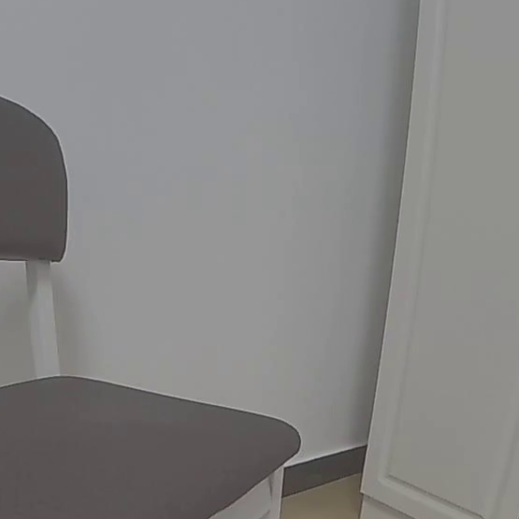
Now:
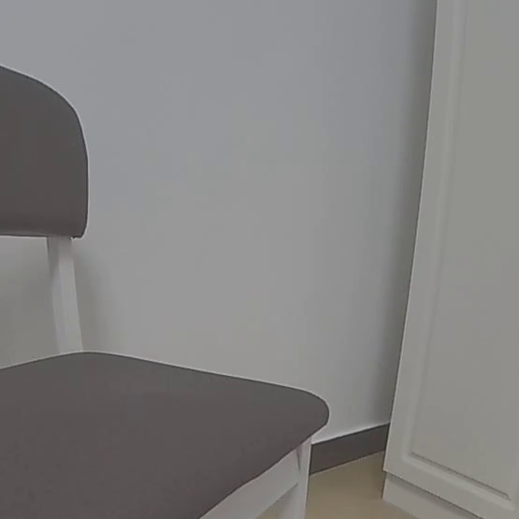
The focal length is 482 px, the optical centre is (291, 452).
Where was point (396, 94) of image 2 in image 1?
[376, 121]
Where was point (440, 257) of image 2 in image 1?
[416, 283]
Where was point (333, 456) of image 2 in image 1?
[311, 478]
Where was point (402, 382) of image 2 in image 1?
[378, 406]
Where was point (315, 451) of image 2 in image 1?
[290, 475]
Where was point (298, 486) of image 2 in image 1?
[271, 512]
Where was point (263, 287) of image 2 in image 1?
[241, 311]
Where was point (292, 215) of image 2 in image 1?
[270, 240]
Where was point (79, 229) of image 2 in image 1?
[58, 253]
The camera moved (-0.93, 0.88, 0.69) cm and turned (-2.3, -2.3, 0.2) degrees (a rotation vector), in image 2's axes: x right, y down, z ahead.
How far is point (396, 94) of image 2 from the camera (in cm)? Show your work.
Same point in image 1: (376, 121)
Lens distortion: too large to triangulate
Depth ≈ 102.7 cm
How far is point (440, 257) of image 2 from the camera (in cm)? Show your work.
Same point in image 1: (416, 283)
Lens distortion: too large to triangulate
Depth ≈ 92.9 cm
